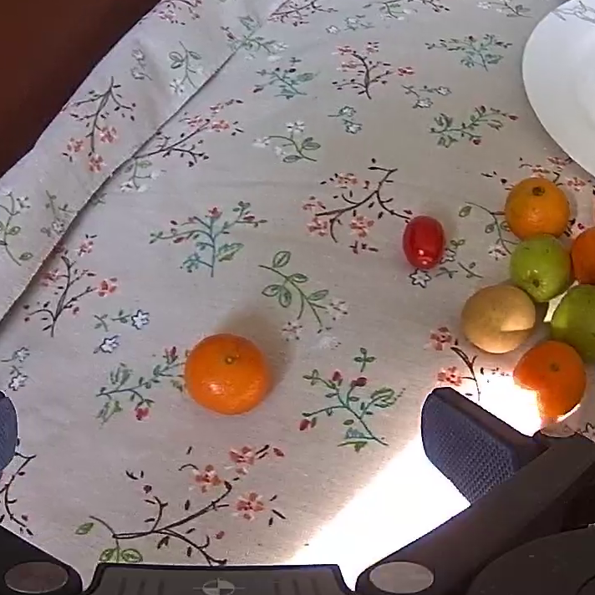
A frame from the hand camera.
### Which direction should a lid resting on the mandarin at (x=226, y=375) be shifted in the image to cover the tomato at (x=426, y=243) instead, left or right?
right

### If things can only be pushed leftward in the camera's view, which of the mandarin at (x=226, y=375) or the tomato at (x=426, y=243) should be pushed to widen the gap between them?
the mandarin

